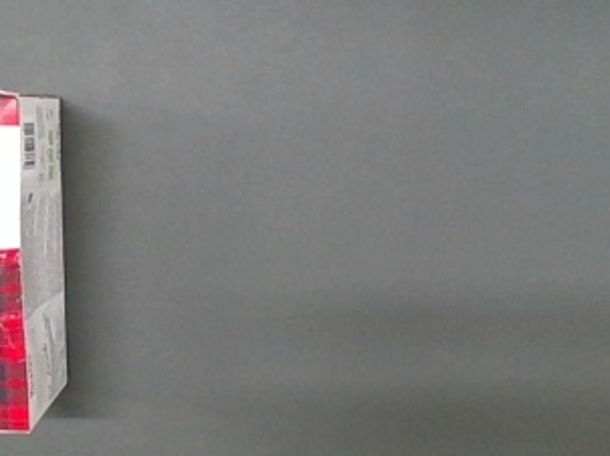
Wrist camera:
**Question:** I need to know: is the point at (x=534, y=212) over 40 cm from the camera?
**Answer:** Yes.

**Question:** please estimate depth for the point at (x=207, y=214)
**Answer:** 53.9 cm.

**Question:** the depth at the point at (x=31, y=144)?
**Answer:** 44.9 cm.

**Question:** How far off is the point at (x=114, y=313) from whoever took this picture?
**Answer:** 54.4 cm.

**Question:** The point at (x=376, y=350) and the point at (x=580, y=128): distance?
**Answer:** 20.6 cm.

**Question:** Can you tell how far the point at (x=580, y=128) is from the camera?
**Answer:** 54.8 cm.

**Question:** Is the point at (x=514, y=428) more distant from the camera than 30 cm?
**Answer:** Yes.

